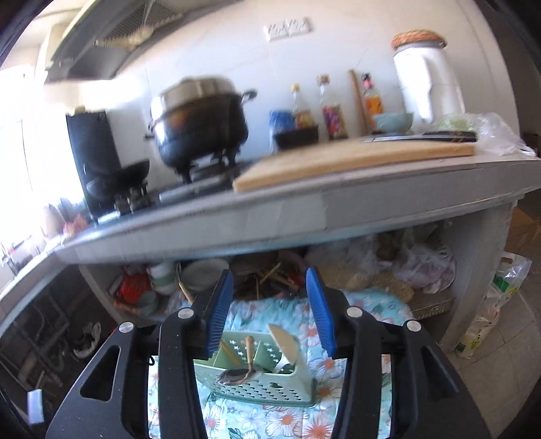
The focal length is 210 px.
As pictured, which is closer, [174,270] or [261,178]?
[261,178]

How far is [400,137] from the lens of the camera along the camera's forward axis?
0.38 metres

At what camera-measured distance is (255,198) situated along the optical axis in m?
0.29

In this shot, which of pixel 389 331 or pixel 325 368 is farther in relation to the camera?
pixel 325 368

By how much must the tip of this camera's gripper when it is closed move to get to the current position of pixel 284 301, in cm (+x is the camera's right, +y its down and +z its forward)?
(3.8, 14.9, 33.8)

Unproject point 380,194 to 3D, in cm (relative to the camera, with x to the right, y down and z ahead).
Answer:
(15.2, -3.9, 25.0)

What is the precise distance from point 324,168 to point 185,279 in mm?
659

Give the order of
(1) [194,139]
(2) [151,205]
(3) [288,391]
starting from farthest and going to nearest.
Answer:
1. (2) [151,205]
2. (1) [194,139]
3. (3) [288,391]

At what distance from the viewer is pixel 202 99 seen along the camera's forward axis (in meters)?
0.41

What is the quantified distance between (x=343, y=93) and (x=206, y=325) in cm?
83.4

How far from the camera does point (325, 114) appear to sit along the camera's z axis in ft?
1.88

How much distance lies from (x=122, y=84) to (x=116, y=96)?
0.08m

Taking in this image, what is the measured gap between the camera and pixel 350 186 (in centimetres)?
25.6

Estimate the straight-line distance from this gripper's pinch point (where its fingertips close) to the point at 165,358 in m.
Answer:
0.09

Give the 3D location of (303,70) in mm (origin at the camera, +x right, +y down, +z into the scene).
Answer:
(137, -584, 631)

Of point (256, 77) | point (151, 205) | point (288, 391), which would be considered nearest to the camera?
point (288, 391)

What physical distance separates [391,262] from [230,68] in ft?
3.08

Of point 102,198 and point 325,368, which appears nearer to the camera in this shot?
point 325,368

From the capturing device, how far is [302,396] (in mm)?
214

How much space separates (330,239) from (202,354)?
0.26 m

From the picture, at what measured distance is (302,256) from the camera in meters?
0.69

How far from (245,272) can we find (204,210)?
36.6cm

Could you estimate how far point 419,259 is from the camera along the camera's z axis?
0.46 metres

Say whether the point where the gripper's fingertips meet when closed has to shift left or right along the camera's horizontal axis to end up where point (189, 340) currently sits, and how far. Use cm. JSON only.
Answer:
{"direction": "left", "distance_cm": 3.1}

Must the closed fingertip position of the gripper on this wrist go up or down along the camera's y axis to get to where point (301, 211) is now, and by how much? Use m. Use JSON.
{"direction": "up", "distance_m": 0.052}

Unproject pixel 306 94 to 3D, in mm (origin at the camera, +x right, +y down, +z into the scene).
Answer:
(146, -489, 671)

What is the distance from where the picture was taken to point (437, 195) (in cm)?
22.9
